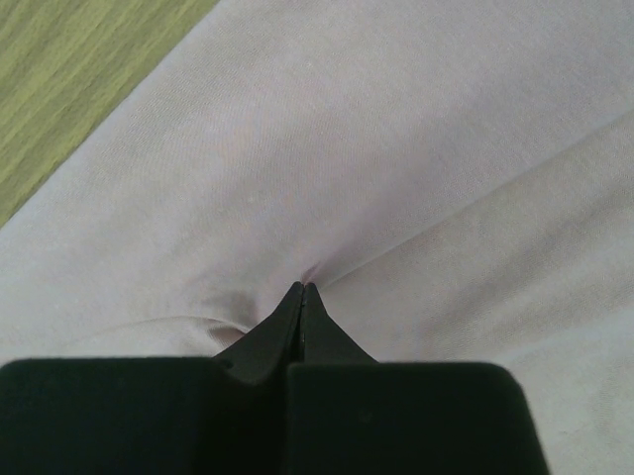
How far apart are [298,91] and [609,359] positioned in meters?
0.154

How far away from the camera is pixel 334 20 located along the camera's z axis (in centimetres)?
13.0

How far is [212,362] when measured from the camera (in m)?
0.035

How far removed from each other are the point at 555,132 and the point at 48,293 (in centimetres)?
23.8

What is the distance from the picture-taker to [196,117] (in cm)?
15.2

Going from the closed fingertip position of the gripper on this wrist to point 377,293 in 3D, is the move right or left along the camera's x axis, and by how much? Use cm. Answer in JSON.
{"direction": "right", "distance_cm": 3.0}

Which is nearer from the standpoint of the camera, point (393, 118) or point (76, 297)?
point (393, 118)

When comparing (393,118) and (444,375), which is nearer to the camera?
(444,375)

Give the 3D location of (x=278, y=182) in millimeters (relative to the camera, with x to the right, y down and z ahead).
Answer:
(-16, -23, 151)

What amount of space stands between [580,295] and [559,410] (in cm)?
5.2

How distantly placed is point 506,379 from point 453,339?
0.134 meters

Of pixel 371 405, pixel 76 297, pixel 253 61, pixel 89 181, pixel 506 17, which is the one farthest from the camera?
pixel 76 297

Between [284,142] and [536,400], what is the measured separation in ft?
0.476

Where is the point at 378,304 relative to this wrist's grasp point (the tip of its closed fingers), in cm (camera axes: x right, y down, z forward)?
(3.1, 0.7, 1.0)

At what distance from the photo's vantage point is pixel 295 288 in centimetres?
13.7

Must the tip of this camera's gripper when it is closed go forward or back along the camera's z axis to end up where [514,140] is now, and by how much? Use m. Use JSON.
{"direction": "back", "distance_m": 0.020}

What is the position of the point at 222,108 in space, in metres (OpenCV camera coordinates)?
(-0.037, -0.051, 0.148)

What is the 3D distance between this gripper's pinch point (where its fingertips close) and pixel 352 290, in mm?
22

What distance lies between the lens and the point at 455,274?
0.487 ft

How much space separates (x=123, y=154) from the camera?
0.538 feet

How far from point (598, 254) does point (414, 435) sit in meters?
0.140

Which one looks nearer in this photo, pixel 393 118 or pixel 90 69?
pixel 393 118

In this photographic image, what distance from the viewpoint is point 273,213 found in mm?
155

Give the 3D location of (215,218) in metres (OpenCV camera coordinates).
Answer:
(-0.043, -0.010, 0.162)

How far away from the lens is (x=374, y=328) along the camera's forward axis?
163mm

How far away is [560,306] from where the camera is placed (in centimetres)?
14.4

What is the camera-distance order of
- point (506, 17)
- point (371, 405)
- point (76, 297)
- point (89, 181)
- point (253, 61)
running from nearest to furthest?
point (371, 405) < point (506, 17) < point (253, 61) < point (89, 181) < point (76, 297)
